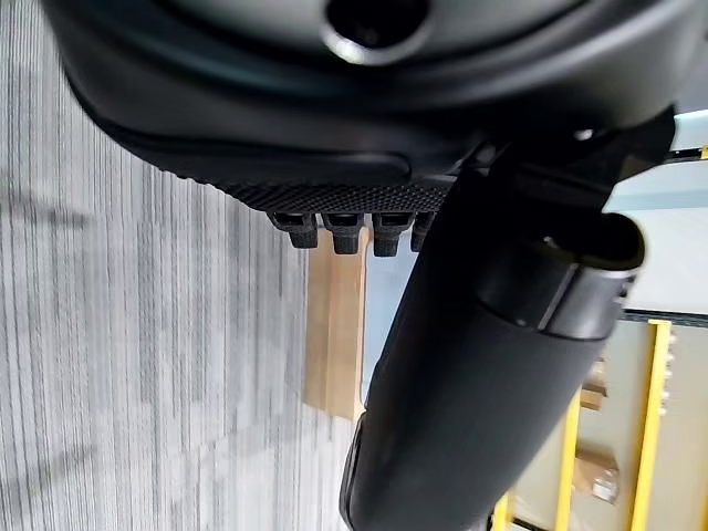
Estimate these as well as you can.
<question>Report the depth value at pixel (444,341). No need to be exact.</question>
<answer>About 76 mm</answer>
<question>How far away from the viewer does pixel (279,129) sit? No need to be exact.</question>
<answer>About 55 mm</answer>
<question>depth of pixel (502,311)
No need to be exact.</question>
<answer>About 68 mm</answer>
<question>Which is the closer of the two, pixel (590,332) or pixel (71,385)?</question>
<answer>Pixel (590,332)</answer>
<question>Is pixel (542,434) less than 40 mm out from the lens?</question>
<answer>No</answer>
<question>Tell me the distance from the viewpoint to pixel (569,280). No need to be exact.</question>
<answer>About 62 mm</answer>
